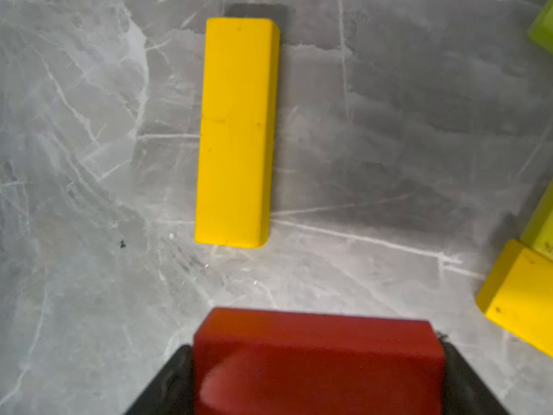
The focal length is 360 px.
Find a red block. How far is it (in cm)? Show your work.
Location: (319, 388)
Edge pixels: (194, 381), (440, 397)
Apparent span = √((440 - 194)² + (397 - 381)²) = 247 px
Actual span ≈ 5.5 cm
Distance from the camera = focal length · actual span / apparent span = 360 · 5.5 / 247 = 8.0 cm
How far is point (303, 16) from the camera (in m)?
0.164
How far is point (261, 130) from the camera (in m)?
0.152
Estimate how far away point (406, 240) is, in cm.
15.8
